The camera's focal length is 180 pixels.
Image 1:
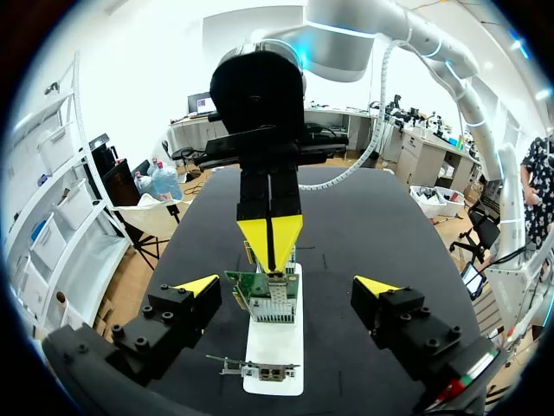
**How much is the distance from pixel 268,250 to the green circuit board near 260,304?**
Approx. 0.099 m

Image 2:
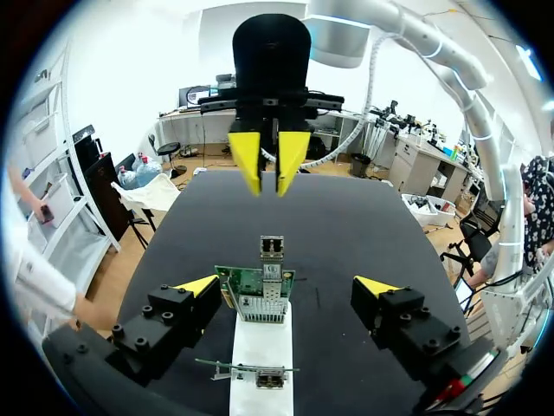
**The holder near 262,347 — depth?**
Approx. 0.196 m

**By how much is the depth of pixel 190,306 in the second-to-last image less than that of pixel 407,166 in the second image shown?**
1.461 m

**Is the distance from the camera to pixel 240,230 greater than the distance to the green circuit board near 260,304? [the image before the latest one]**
Yes

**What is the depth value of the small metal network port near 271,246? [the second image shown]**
Approx. 0.132 m

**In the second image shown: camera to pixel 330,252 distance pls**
Approx. 0.345 m

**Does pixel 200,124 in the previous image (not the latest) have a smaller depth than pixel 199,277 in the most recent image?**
No

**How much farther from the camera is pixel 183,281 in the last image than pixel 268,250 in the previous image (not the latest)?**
0.146 m

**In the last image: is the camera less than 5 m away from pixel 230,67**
Yes

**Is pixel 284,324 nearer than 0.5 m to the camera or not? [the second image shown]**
Yes

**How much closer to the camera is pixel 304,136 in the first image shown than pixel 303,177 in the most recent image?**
0.415 m

